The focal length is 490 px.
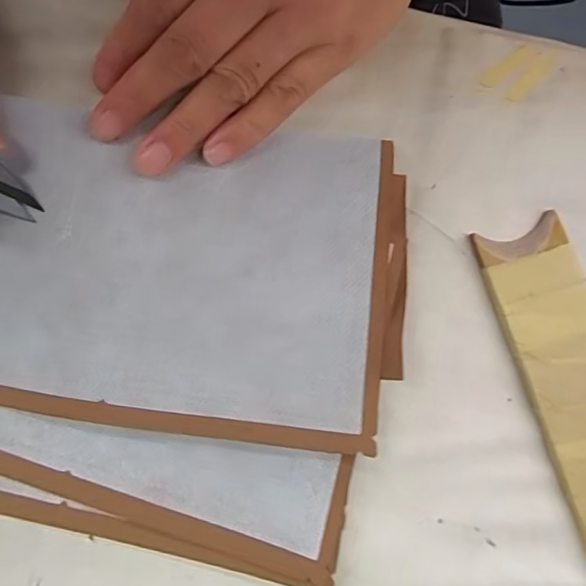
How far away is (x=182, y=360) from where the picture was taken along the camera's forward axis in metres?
0.174

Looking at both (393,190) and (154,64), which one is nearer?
(154,64)

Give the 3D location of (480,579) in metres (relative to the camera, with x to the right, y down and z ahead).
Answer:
(0.063, 0.095, 0.186)

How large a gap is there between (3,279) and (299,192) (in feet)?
0.383

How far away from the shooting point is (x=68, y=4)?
0.194m

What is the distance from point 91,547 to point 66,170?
0.136 m

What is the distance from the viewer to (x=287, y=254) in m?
0.180

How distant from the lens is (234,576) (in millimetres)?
182

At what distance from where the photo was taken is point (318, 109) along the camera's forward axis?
0.616 feet

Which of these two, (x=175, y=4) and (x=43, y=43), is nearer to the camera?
(x=175, y=4)

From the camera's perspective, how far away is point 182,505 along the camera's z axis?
0.179 meters

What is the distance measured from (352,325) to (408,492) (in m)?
0.060

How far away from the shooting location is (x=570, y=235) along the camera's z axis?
191 mm

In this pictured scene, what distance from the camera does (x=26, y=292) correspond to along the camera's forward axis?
0.580ft

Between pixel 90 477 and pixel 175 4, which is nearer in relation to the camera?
pixel 175 4

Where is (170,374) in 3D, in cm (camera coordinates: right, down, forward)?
(-4.3, 2.7, 17.3)

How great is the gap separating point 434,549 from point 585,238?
0.126m

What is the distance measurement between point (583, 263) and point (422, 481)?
0.331ft

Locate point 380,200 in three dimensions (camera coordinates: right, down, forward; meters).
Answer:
(0.033, -0.036, 0.182)

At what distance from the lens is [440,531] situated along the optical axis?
0.186 meters

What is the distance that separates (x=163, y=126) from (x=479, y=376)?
0.150m
